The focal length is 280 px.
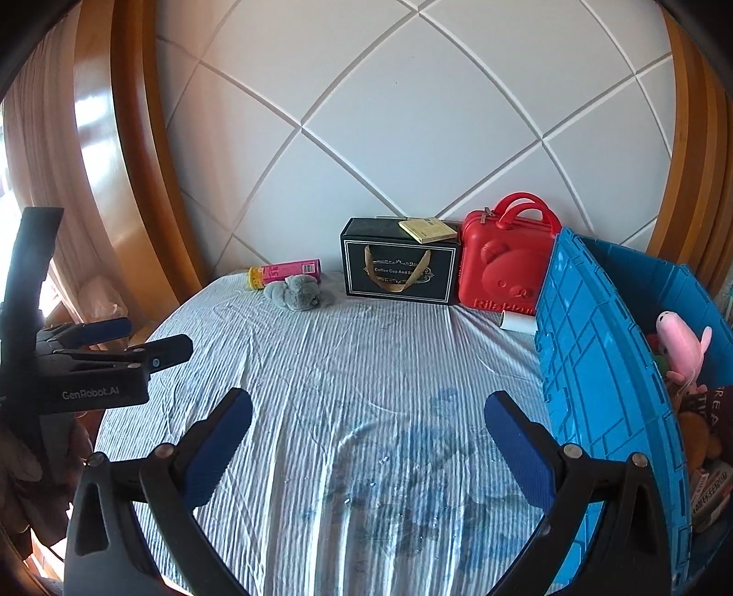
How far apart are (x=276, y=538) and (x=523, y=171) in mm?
932

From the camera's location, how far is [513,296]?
603 mm

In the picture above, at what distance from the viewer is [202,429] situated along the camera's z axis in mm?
79

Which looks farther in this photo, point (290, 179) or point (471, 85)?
point (290, 179)

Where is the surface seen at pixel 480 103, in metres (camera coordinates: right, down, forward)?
(0.268, -0.480, 0.486)

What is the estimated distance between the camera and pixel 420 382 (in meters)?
0.556

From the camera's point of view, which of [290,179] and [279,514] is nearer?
[279,514]

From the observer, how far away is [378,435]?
47.5 centimetres

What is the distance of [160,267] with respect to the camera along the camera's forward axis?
2.618ft

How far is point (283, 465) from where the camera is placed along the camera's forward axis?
16.97 inches

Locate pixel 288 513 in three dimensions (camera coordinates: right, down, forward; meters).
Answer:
(-0.126, 0.334, 0.363)

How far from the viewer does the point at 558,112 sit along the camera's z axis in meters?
0.434

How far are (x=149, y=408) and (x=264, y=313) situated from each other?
0.412 meters

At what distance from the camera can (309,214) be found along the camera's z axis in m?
0.770

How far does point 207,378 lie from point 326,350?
0.298 metres

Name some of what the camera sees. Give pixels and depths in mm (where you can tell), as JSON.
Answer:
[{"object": "blue container", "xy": [591, 366], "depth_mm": 277}, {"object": "red case", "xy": [504, 263], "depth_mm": 566}, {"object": "white roll", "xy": [517, 320], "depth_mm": 617}, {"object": "pink plush", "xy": [680, 341]}]

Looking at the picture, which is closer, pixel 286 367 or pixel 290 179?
pixel 286 367

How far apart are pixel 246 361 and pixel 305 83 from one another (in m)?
0.698
